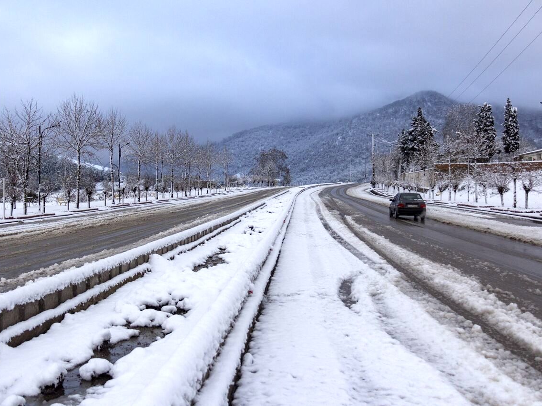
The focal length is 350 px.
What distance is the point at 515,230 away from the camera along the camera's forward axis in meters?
14.3

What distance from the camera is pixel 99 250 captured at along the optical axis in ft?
30.3

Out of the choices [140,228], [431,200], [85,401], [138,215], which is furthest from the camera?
[431,200]

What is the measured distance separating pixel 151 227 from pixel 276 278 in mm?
9520

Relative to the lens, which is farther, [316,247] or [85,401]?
[316,247]

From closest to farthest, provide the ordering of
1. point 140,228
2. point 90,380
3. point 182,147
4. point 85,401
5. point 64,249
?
point 85,401
point 90,380
point 64,249
point 140,228
point 182,147

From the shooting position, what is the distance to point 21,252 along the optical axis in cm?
904

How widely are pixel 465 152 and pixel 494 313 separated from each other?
55.5 metres

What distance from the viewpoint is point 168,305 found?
5.13 metres

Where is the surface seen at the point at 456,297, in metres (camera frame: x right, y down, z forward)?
(2.86, 1.46, 5.50)

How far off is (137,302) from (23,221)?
20.4m

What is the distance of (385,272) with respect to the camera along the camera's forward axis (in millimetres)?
7196

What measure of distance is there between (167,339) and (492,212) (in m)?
27.5

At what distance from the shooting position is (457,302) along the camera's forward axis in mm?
5299

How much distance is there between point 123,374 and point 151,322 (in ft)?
4.79

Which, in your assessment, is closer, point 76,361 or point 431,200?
point 76,361

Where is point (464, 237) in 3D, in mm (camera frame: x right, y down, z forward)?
(6784, 1210, 12559)

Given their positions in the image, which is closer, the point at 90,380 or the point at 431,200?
the point at 90,380

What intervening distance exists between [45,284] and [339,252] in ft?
23.1

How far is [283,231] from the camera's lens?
13.8m

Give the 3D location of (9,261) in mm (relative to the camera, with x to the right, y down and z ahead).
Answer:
(-6018, 1339, 7888)

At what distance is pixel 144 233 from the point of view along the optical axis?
12.8 meters

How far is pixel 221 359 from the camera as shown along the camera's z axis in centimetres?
342
